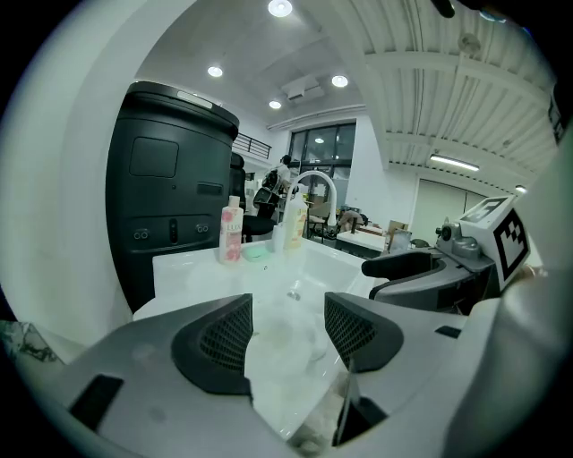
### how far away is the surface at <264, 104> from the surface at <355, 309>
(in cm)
700.6

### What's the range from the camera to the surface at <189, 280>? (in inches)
10.3

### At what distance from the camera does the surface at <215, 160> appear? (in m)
0.472

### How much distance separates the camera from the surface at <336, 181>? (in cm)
516.5

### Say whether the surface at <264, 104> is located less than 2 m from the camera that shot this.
no

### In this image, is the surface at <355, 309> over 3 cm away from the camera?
yes

